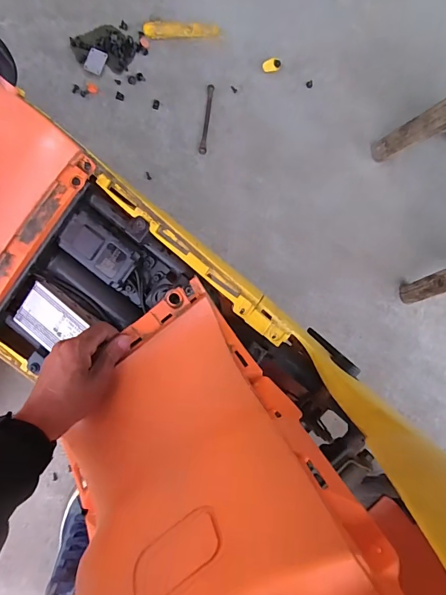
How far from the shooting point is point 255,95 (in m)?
0.745

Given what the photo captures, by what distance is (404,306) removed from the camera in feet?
2.526

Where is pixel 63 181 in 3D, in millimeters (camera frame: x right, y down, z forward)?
(-188, -136, 438)

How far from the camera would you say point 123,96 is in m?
0.720

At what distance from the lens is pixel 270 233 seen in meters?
0.734

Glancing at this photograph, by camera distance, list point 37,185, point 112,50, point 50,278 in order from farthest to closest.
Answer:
point 112,50 → point 50,278 → point 37,185

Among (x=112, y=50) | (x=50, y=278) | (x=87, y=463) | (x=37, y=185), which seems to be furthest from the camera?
(x=112, y=50)

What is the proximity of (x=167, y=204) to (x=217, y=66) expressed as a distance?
29.2 centimetres

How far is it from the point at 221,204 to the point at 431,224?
1.451 feet

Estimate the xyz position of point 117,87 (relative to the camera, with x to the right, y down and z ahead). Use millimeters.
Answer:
(-204, -407, 721)

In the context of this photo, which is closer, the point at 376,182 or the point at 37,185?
the point at 37,185

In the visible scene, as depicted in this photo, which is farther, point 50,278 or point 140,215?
point 50,278

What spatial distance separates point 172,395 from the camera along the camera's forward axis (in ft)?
1.221

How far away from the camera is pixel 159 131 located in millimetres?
730

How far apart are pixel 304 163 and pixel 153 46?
14.75 inches

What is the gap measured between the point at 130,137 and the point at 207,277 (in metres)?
0.426

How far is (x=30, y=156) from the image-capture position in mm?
408

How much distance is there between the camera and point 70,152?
1.411ft

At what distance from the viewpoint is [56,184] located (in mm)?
436

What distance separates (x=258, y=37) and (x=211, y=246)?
0.429 metres

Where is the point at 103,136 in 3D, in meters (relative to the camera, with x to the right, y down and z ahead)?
(-0.231, -0.310, 0.716)

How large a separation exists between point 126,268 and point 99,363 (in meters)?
0.131

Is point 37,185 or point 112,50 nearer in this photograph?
point 37,185
